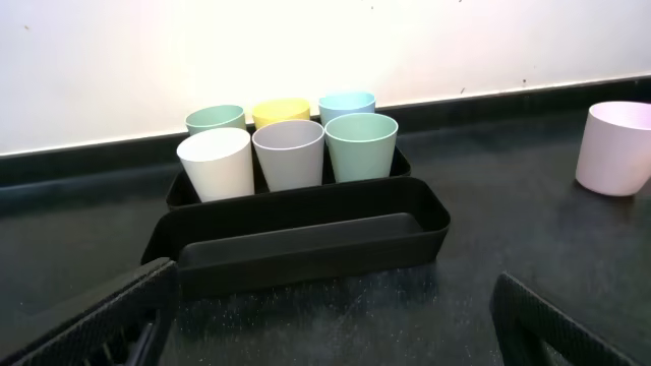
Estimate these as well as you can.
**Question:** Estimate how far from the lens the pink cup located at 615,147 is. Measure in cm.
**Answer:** Its depth is about 32.0cm.

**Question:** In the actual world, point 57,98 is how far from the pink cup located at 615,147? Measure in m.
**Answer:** 0.663m or so.

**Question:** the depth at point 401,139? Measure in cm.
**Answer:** The depth is 50.5cm.

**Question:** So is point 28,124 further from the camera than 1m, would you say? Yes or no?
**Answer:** No.

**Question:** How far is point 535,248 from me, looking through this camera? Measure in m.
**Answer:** Its depth is about 0.294m.

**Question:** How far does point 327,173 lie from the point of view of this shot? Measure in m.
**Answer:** 0.385m, roughly.

